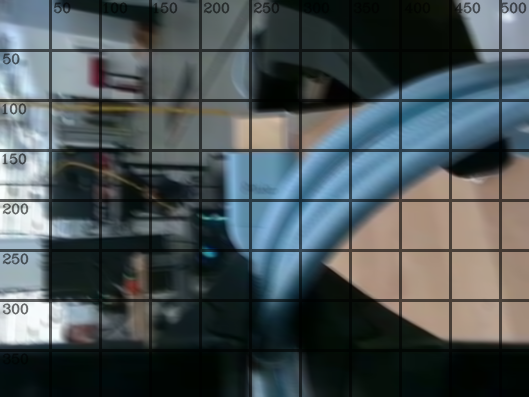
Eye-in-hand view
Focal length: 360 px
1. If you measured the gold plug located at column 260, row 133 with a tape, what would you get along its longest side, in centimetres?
about 1.6 centimeters
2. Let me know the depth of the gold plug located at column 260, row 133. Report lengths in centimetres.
about 10.0 centimeters
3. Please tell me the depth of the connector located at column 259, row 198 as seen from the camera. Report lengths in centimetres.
about 9.7 centimeters
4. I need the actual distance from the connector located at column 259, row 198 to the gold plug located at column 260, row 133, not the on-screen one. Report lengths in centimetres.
about 1.8 centimeters
